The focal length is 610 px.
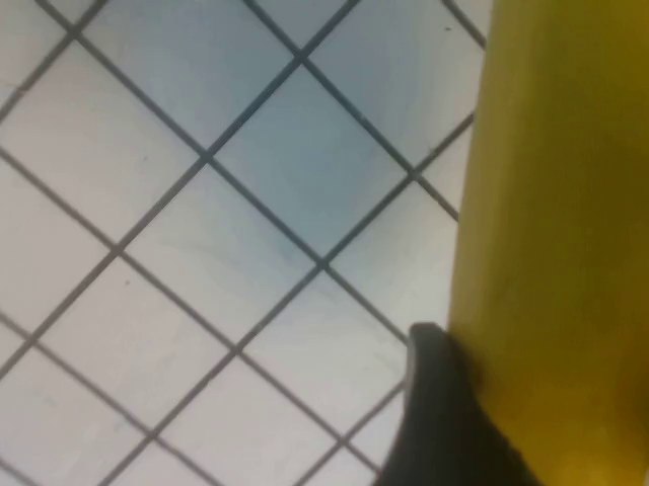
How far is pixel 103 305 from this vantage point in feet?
0.62

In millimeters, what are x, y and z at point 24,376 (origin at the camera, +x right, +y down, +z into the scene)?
(-91, 40, 193)

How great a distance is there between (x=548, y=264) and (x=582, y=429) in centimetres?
2.9

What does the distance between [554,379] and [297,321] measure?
0.10 m

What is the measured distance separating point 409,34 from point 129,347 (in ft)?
0.42

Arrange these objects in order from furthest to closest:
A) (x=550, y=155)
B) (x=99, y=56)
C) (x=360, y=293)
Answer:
(x=360, y=293)
(x=99, y=56)
(x=550, y=155)

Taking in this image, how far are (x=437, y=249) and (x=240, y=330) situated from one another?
6.7cm

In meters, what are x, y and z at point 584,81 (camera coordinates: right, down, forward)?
(0.040, -0.025, 0.091)

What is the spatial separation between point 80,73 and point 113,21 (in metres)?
0.02

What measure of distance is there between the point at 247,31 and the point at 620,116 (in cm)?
11.2

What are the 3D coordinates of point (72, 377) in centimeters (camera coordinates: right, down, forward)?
(-7.7, 4.0, 19.4)

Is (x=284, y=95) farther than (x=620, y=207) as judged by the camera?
Yes

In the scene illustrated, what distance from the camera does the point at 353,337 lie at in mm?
196

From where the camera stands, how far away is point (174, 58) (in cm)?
17.4

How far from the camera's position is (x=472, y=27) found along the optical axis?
0.581 ft

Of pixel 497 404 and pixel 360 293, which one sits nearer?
pixel 497 404

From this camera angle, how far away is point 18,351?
0.629 ft

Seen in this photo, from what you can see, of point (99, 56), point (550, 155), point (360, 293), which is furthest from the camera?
point (360, 293)

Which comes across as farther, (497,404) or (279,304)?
(279,304)

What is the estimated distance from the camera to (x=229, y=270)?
0.19 metres

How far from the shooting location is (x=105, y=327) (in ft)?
0.63

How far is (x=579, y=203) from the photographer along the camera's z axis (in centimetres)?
9.4

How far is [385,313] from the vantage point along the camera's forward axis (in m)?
0.20
